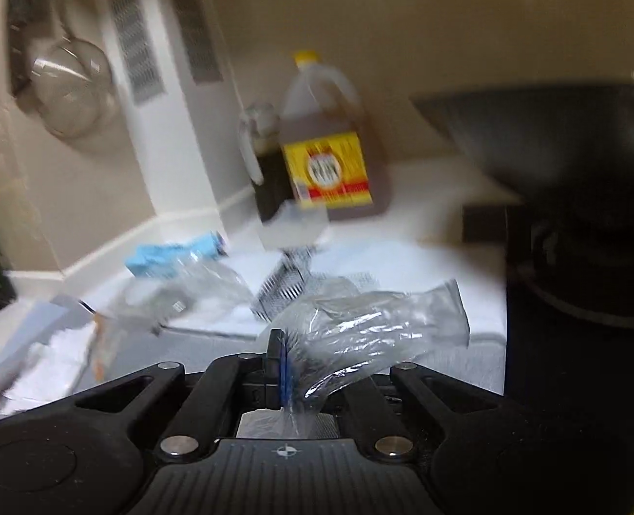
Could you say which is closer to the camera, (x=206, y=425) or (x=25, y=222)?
(x=206, y=425)

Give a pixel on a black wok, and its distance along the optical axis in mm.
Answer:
(573, 137), 136 mm

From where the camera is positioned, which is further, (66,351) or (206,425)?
(66,351)

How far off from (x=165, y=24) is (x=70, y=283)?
43.1 centimetres

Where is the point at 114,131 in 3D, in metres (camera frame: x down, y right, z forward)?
(-0.218, -0.344, 0.530)

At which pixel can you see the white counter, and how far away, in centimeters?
(413, 225), 46.6 centimeters

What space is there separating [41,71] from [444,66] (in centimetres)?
60.4

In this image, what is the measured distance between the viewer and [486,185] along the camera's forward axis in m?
0.516

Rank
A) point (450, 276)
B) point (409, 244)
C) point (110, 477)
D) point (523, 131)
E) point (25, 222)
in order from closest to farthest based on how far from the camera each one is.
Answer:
point (110, 477) < point (523, 131) < point (450, 276) < point (409, 244) < point (25, 222)

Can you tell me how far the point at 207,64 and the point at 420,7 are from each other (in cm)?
36.4

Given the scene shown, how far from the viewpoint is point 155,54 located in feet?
1.572

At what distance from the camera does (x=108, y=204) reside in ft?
1.739

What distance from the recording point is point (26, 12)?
32.3 cm

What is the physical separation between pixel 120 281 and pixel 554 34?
0.761m

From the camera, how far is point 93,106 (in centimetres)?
45.2

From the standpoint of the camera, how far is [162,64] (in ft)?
1.588

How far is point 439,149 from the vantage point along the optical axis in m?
0.537

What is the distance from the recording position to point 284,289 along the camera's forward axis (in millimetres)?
341

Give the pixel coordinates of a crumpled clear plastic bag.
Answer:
(369, 333)

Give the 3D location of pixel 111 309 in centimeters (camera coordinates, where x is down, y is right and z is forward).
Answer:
(6.1, -24.1, 37.8)
